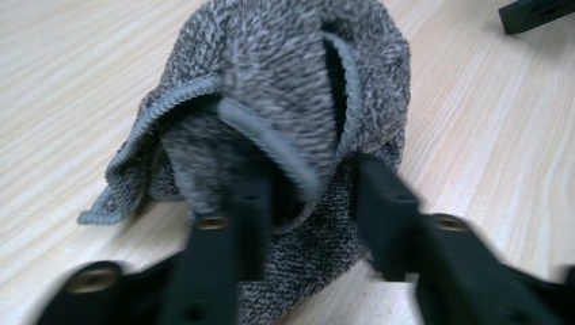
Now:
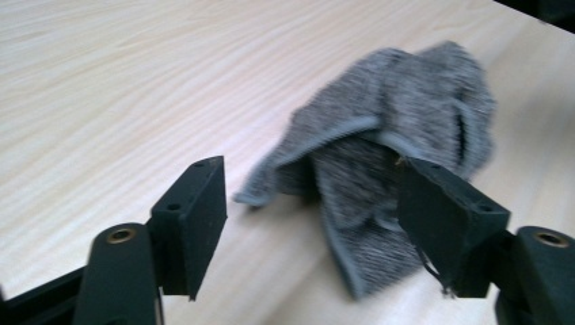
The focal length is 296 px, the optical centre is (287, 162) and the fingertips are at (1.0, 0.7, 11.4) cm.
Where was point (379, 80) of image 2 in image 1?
[220, 23]
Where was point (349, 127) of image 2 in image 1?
[173, 97]
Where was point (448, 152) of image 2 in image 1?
[321, 117]
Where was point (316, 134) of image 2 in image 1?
[141, 116]
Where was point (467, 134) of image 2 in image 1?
[347, 84]
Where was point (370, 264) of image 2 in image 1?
[256, 286]
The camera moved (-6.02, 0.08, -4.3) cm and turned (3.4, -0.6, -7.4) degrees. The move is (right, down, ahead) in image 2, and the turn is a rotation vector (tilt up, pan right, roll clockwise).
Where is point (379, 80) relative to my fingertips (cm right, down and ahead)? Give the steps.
In image 1: (220, 23)
Lens distortion: small
With the camera's turn undone = (220, 23) rotated by (-3.4, 0.6, 7.4) degrees = (242, 37)
Shift in x = 242 - 379 = -137 px
Pixels from centre = 242 - 287 = -45 px
Depth = (focal length · move right - pixels from centre · move ahead) / shift = (296 · (-6.02) - (-45) · (-4.3)) / (-137) = (-1781.92 - 193.5) / (-137) = -1975.42 / (-137) = 14.4 cm
Right of the camera = (x - centre x) · depth / focal length = (379 - 287) · 14.4 / 296 = 4.5 cm
Down from the camera = (y - centre y) · depth / focal length = (80 - 162) · 14.4 / 296 = -4.0 cm
Offset = (right, down, depth) - fingertips = (4.5, -4.0, 14.4) - (1.0, 0.7, 11.4) = (3.5, -4.7, 3.0) cm
Between the fingers? no
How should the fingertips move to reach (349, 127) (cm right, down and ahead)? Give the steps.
In image 1: (173, 97)
Lens distortion: small
With the camera's turn undone = (173, 97) rotated by (-3.4, 0.6, 7.4) degrees = (186, 102)
Shift in x = 186 - 349 = -163 px
Pixels from centre = 186 - 287 = -101 px
Depth = (focal length · move right - pixels from centre · move ahead) / shift = (296 · (-6.02) - (-101) · (-4.3)) / (-163) = (-1781.92 - 434.3) / (-163) = -2216.22 / (-163) = 13.6 cm
Right of the camera = (x - centre x) · depth / focal length = (349 - 287) · 13.6 / 296 = 2.8 cm
Down from the camera = (y - centre y) · depth / focal length = (127 - 162) · 13.6 / 296 = -1.6 cm
Offset = (right, down, depth) - fingertips = (2.8, -1.6, 13.6) - (1.0, 0.7, 11.4) = (1.8, -2.3, 2.2) cm
Between the fingers? no
